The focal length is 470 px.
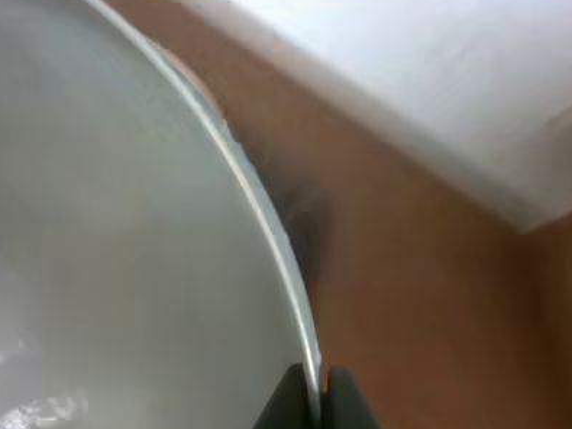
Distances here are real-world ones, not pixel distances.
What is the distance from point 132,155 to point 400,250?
434mm

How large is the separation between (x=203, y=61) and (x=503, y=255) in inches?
19.07

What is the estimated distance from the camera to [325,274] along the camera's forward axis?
436 millimetres

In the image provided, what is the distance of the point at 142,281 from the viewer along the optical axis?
135mm

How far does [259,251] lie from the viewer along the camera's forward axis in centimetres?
11.9

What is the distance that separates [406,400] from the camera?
0.43 m

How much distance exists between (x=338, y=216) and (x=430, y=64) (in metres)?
0.26

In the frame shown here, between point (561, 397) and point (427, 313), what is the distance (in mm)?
276

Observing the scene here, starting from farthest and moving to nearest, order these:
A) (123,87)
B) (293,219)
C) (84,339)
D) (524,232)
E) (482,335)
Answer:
(524,232)
(482,335)
(293,219)
(84,339)
(123,87)

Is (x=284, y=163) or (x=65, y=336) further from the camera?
(x=284, y=163)

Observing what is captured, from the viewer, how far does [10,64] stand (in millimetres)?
126

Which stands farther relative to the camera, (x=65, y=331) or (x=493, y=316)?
(x=493, y=316)

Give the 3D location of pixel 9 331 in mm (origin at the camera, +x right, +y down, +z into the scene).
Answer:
(-88, 37, 155)

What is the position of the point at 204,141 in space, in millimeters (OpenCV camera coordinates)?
(-19, -18, 116)

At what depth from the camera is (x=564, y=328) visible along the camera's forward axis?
68.2 cm

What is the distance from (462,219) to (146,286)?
0.57 metres

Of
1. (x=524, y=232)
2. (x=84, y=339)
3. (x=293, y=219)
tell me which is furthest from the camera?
(x=524, y=232)

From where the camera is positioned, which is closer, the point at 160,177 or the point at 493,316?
the point at 160,177

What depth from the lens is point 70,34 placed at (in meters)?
0.12

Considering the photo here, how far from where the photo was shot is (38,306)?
0.15m

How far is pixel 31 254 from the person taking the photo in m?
0.15

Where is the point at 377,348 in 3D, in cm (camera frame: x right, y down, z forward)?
(8.6, 12.6, 43.5)

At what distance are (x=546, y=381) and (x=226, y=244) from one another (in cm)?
63.2
